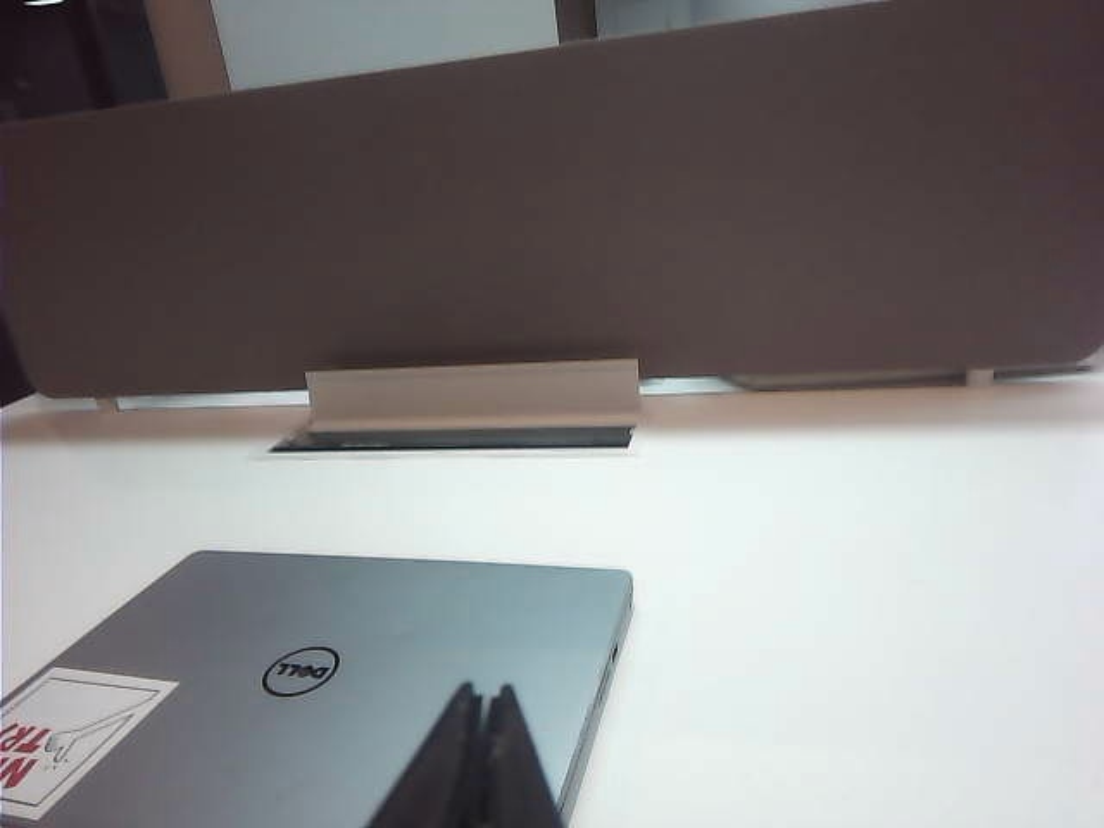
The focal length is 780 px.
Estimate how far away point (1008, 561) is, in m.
0.482
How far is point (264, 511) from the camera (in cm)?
67.5
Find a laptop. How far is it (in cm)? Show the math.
Pixel: (263, 690)
Edge pixels: (16, 690), (606, 690)
Size in the image = 606 - 16 = 590 px
True size ≈ 33.0 cm
Depth = focal length * true size / size in the image = 780 * 33.0 / 590 = 43.6 cm
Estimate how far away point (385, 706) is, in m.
0.390
